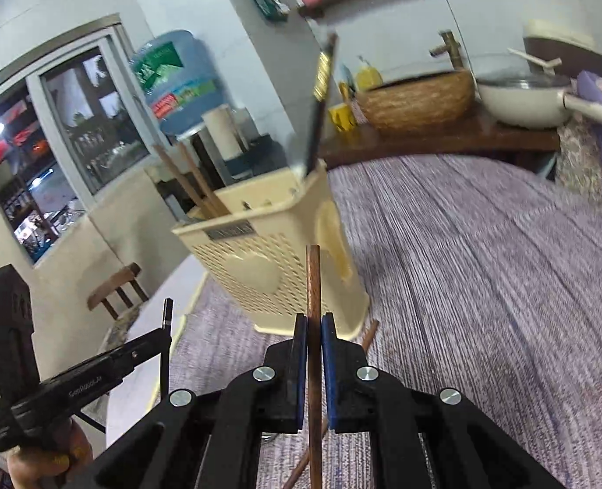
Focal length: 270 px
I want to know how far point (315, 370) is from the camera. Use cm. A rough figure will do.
11

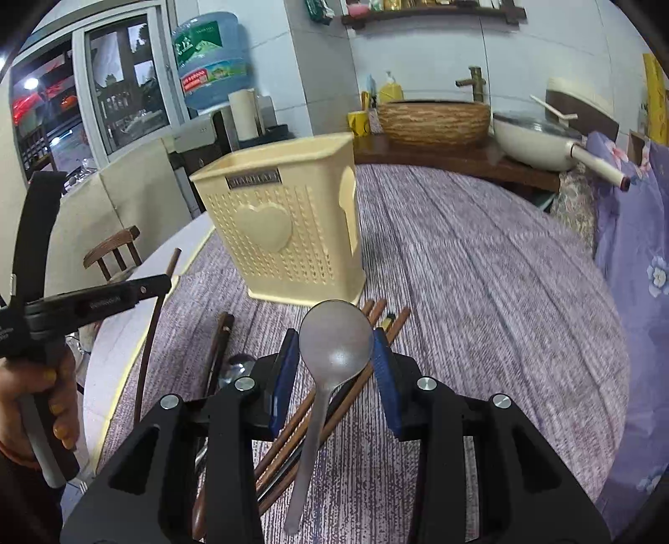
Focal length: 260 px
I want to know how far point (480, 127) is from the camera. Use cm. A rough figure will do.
58

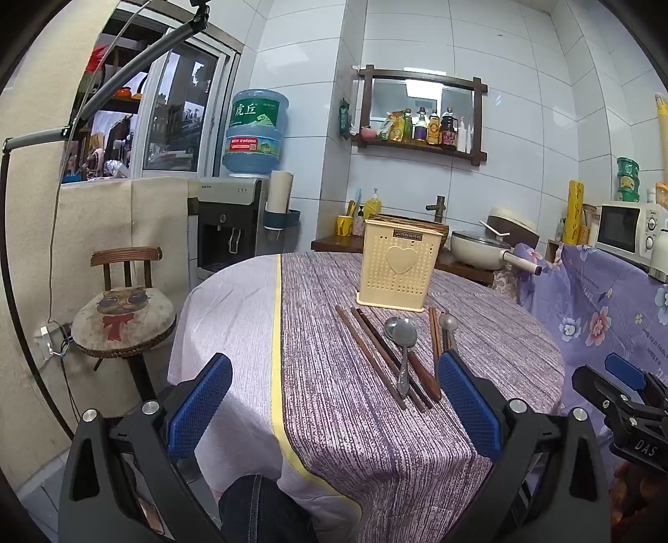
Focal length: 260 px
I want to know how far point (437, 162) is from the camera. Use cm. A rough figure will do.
125

